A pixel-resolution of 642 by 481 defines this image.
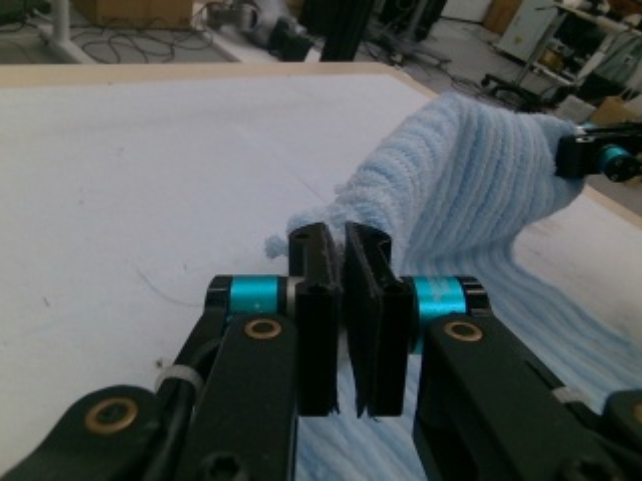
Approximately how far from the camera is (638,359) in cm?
29.2

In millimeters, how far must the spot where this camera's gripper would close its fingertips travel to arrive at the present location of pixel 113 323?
120

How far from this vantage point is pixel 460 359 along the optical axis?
0.212 feet

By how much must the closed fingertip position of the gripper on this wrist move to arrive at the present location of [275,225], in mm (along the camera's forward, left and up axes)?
(160, 31, 17)

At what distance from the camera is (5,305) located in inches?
6.82

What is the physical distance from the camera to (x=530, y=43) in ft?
12.578

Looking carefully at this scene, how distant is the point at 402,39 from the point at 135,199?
11.336 feet

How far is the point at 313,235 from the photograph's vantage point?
9.7 cm

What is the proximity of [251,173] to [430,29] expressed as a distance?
389.0 centimetres

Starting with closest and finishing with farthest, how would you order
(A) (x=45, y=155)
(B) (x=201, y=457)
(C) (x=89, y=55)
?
(B) (x=201, y=457), (A) (x=45, y=155), (C) (x=89, y=55)

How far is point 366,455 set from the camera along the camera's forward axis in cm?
17.2

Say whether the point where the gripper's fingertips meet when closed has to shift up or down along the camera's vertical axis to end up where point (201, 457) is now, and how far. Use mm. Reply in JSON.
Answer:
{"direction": "down", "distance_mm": 16}

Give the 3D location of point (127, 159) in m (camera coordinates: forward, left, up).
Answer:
(0.275, 0.126, 0.053)

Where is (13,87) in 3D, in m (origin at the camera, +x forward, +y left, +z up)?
(0.294, 0.219, 0.109)

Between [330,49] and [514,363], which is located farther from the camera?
[330,49]

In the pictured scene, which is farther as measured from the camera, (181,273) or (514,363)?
(181,273)

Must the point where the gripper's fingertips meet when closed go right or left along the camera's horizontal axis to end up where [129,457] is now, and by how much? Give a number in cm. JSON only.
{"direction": "left", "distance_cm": 2.3}

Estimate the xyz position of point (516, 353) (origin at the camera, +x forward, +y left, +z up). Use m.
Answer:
(0.067, -0.029, -0.017)

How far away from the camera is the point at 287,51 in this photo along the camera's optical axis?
228.1 centimetres

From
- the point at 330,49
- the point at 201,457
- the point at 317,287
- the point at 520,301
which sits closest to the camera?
the point at 201,457

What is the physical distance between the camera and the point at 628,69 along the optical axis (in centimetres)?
311.8

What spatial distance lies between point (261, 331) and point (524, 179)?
0.219 metres

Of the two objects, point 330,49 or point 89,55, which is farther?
point 89,55

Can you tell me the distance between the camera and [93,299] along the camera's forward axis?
0.624ft

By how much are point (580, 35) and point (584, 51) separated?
12.8 centimetres

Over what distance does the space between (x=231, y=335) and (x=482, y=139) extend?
0.202 metres

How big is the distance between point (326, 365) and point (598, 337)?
0.916ft
